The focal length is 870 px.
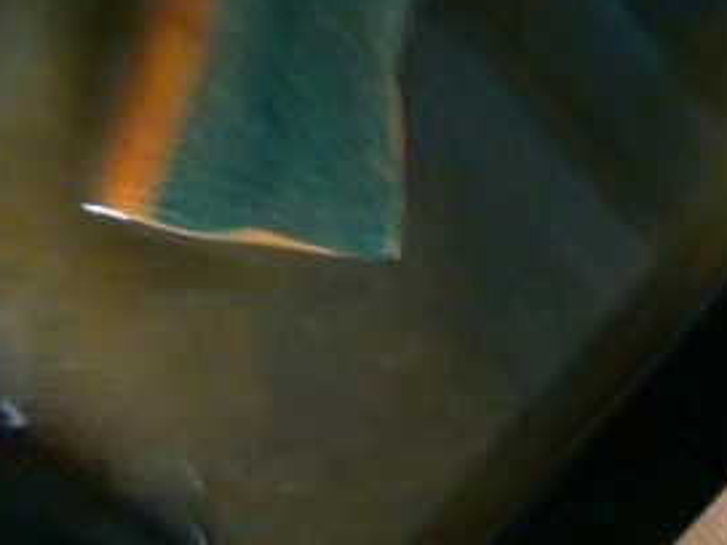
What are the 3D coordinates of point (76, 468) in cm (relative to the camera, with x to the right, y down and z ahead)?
(-6.4, 4.4, 19.3)

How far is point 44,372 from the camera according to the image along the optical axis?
7.28 inches

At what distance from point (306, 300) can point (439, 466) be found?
5.7 centimetres

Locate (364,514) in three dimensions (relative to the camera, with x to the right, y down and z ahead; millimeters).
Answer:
(0, 60, 216)

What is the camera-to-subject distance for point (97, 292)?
183 millimetres

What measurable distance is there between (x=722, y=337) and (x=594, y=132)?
0.062 m

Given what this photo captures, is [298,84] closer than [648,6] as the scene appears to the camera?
Yes

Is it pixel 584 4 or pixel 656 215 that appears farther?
pixel 656 215

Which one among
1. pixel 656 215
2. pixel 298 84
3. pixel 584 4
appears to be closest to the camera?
pixel 298 84

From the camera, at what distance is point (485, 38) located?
19.0 centimetres

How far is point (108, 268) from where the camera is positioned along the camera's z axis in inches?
7.19

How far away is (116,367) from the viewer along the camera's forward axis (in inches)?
7.43

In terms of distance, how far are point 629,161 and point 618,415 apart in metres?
0.066

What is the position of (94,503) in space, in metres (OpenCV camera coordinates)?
(-0.061, 0.053, 0.196)

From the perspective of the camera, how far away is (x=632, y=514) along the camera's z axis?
203mm

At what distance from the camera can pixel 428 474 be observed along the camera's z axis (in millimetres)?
217

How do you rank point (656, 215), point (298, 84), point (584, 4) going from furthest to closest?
point (656, 215) → point (584, 4) → point (298, 84)

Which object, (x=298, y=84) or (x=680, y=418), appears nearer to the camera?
(x=298, y=84)

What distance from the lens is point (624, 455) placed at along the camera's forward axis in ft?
0.706

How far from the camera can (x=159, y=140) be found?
154 mm

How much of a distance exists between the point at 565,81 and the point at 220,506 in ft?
0.417

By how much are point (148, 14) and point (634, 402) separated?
149 millimetres

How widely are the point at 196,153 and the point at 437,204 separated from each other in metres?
0.064
